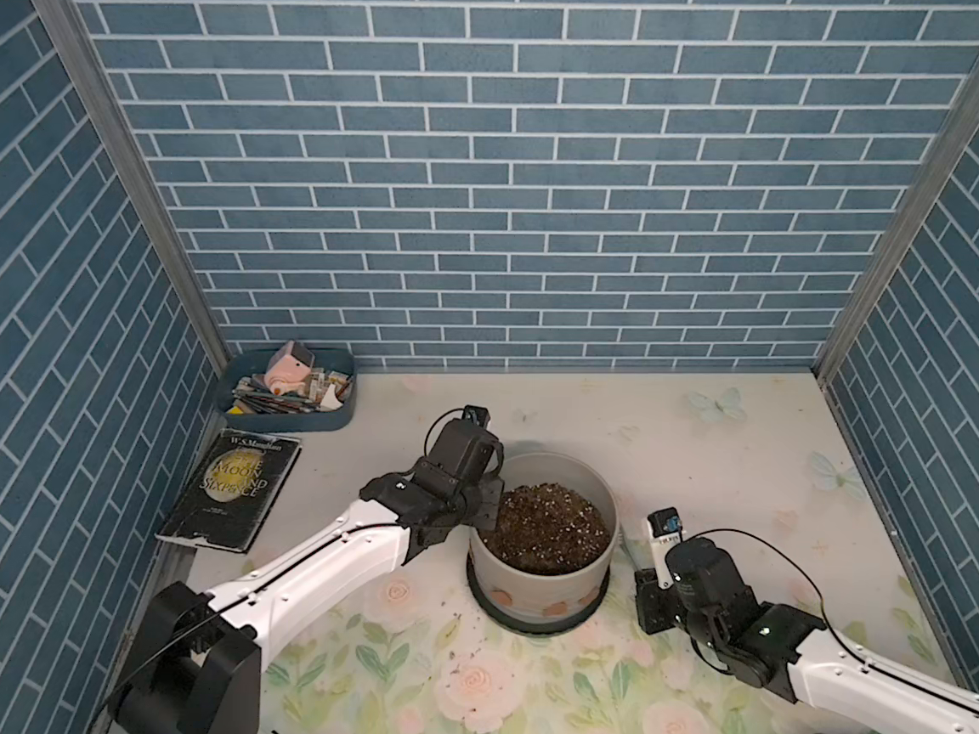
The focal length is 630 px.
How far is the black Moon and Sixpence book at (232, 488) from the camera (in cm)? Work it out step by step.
Real size: about 21.9 cm
Edge pixels: (199, 544), (265, 432)
Apparent size = sqrt((265 - 199)^2 + (544 - 432)^2) = 130 px
Depth = focal length * real size / apparent size = 630 * 21.9 / 130 = 106.1 cm
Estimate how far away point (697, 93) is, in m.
0.864
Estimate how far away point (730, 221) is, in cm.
102.4
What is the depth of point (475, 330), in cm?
119.1
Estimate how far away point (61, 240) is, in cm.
80.6
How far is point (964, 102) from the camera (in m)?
0.864
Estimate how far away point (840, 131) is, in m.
0.909
